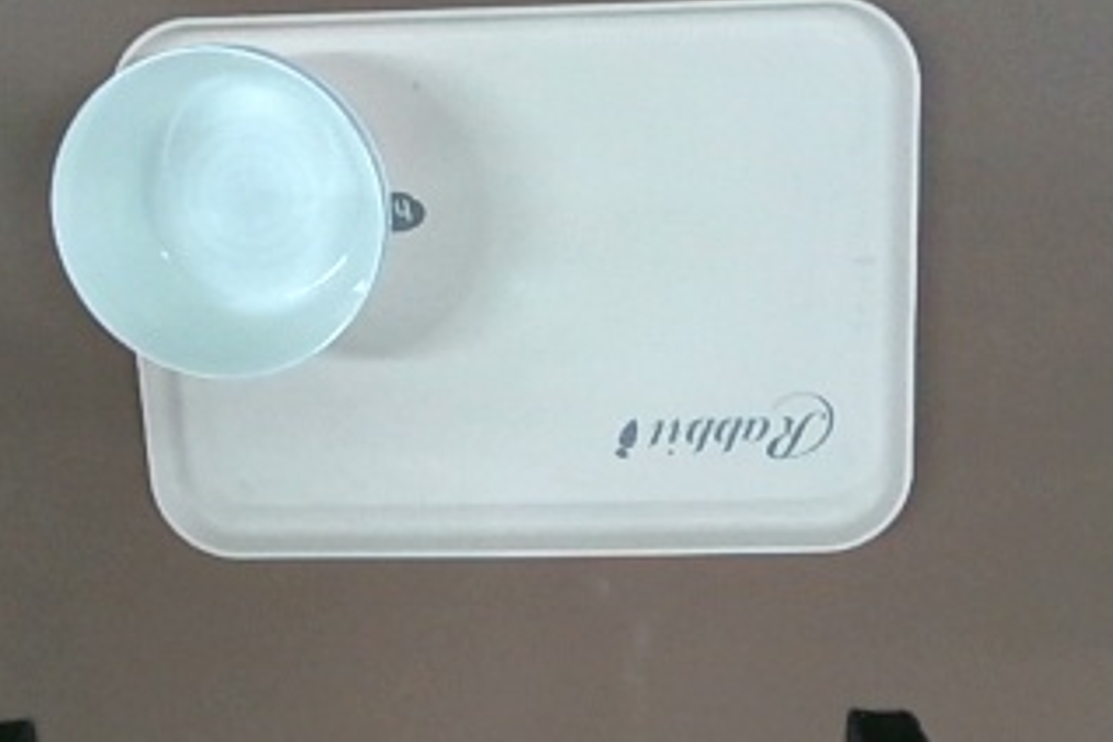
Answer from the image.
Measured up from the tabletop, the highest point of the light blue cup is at 6 centimeters.
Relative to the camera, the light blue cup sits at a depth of 52 centimeters.
